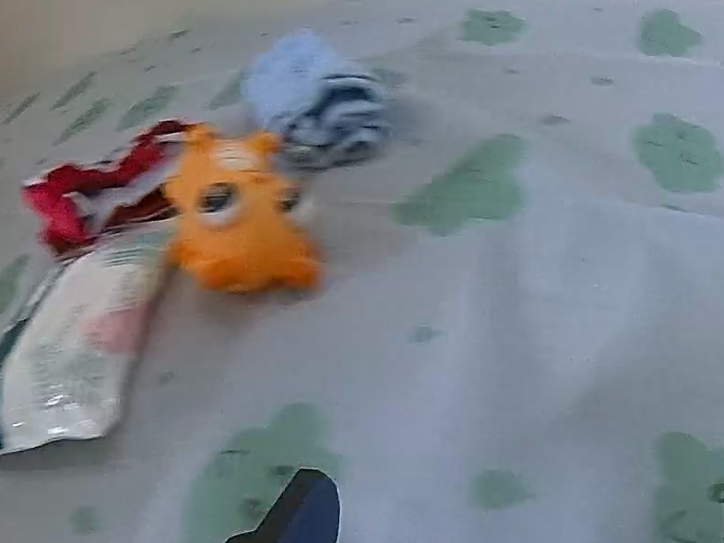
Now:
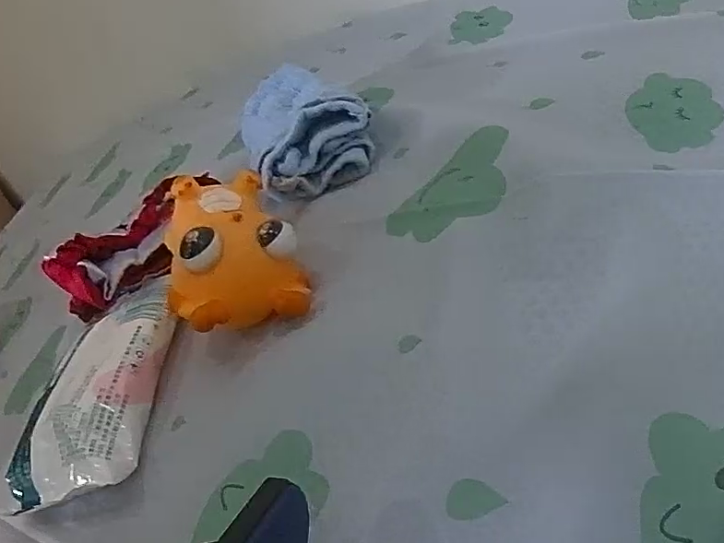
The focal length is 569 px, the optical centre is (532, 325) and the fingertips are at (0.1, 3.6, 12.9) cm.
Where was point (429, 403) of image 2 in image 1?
[448, 394]
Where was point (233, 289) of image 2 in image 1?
[247, 252]
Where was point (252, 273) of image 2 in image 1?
[267, 238]
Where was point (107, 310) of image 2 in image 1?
[86, 248]
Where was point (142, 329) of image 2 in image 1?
[133, 275]
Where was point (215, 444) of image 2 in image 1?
[210, 407]
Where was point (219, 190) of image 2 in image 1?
[232, 146]
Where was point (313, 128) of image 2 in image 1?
[329, 100]
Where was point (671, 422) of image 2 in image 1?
[675, 440]
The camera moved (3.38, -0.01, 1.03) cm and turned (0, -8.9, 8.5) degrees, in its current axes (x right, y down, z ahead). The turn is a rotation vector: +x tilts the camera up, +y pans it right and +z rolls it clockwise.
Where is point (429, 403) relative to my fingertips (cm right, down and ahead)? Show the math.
In image 1: (448, 394)
Lens distortion: small
With the camera's turn undone = (448, 394) rotated by (0, 8.9, -8.5) degrees = (548, 398)
Parallax in x = 548 − 429 = 119 px
Pixels from centre = 548 − 532 = 16 px
Depth = (focal length × move right − pixels from centre × move ahead) ÷ parallax = (569 × 3.38 − 16 × 1.03) ÷ 119 = (1923.22 − 16.48) ÷ 119 = 1906.74 ÷ 119 = 16.0 cm
Right of the camera = (x − centre x) × depth ÷ focal length = (429 − 532) × 16.0 ÷ 569 = -2.9 cm
Down from the camera = (y − centre y) × depth ÷ focal length = (403 − 325) × 16.0 ÷ 569 = 2.2 cm
From the fingertips = (right, down, depth) − fingertips = (-2.9, 2.2, 16.0) − (0.1, 3.6, 12.9) = (-3.0, -1.4, 3.1) cm
Is that point where the fingertips would close? no
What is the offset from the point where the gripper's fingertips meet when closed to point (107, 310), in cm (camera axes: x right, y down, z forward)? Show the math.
In image 1: (86, 248)
Lens distortion: large, but it has little effect on this depth
With the camera's turn undone = (86, 248) rotated by (0, 8.9, -8.5) degrees = (208, 310)
Parallax in x = 208 − 107 = 101 px
Pixels from centre = 208 − 532 = -324 px
Depth = (focal length × move right − pixels from centre × move ahead) ÷ parallax = (569 × 3.38 − (-324) × 1.03) ÷ 101 = (1923.22 − (-333.72)) ÷ 101 = 2256.94 ÷ 101 = 22.3 cm
Right of the camera ≈ -21.0 cm
Down from the camera ≈ -0.7 cm
From the fingertips = (right, down, depth) − fingertips = (-21.0, -0.7, 22.3) − (0.1, 3.6, 12.9) = (-21.1, -4.3, 9.4) cm
Is that point where the fingertips would close? no
